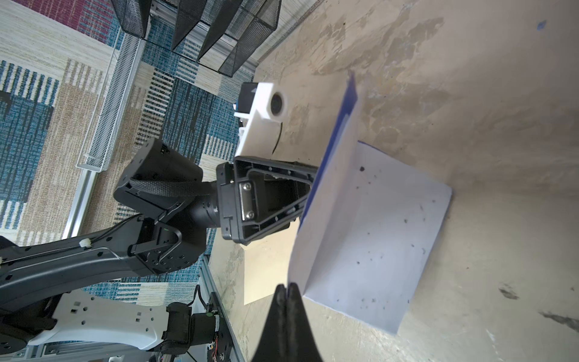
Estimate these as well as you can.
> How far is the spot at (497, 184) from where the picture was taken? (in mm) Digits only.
154
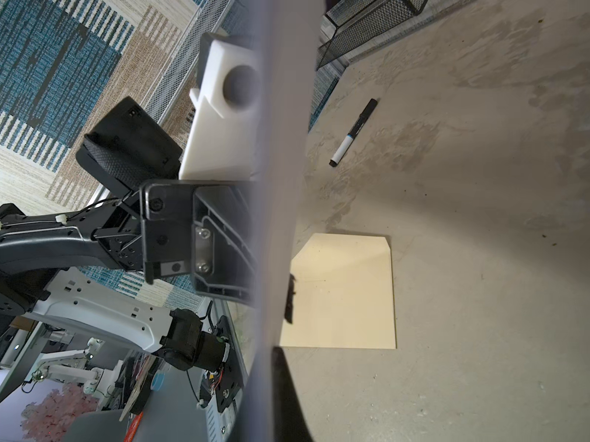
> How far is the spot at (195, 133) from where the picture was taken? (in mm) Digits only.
146
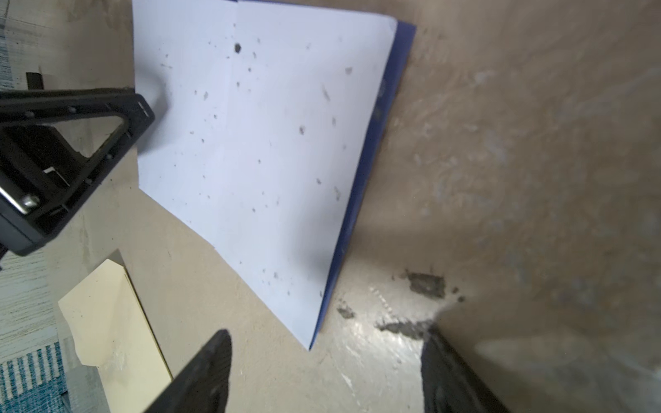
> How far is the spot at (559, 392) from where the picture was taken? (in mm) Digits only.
83
